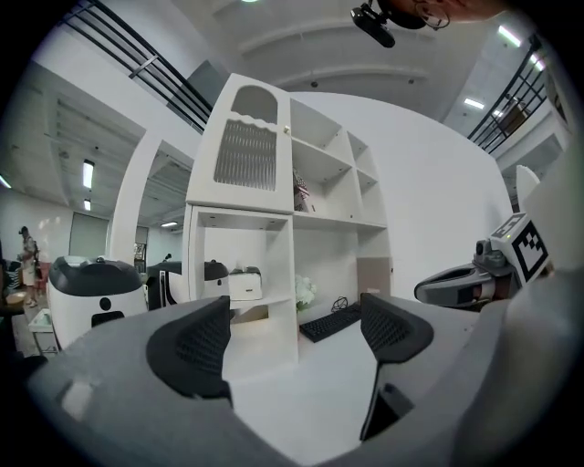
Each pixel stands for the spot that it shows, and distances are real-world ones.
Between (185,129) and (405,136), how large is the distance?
8.097ft

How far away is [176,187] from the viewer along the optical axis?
88.41 inches

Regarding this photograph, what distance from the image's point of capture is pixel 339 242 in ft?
3.147

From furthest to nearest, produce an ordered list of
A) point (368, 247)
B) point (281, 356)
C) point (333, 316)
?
point (368, 247)
point (333, 316)
point (281, 356)

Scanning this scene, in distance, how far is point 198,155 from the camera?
0.298 meters

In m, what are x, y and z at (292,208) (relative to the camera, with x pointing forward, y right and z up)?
(0.421, -0.004, 0.070)

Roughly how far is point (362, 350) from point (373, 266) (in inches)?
20.85

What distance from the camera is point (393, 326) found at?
0.154 ft

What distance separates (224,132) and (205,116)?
101.68 inches

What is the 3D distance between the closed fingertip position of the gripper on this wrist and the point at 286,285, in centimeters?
32.6

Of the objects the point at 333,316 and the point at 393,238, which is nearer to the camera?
the point at 333,316

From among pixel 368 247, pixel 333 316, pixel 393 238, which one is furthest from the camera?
pixel 368 247

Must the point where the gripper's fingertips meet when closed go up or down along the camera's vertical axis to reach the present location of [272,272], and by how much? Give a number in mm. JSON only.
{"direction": "down", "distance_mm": 104}

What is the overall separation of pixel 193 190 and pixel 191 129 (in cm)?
203.2

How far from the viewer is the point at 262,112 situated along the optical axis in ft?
1.392

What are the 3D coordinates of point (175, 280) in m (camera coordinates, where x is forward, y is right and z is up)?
(0.760, -0.824, -0.346)

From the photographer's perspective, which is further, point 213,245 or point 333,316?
point 213,245

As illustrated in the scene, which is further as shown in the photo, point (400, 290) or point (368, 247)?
point (368, 247)

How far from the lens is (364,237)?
912 millimetres

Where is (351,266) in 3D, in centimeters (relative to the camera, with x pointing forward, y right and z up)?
(93.5, 41.9, -25.9)

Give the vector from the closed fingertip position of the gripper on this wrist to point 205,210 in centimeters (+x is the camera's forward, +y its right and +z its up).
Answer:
(20.0, -22.8, 10.6)

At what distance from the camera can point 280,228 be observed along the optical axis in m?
0.465

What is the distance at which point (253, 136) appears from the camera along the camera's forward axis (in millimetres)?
395

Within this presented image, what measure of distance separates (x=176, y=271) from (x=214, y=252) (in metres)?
0.481

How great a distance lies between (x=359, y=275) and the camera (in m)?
0.867

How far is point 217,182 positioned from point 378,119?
1.571 meters

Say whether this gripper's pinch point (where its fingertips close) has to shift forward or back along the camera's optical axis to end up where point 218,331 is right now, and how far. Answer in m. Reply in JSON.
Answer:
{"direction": "back", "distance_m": 0.046}
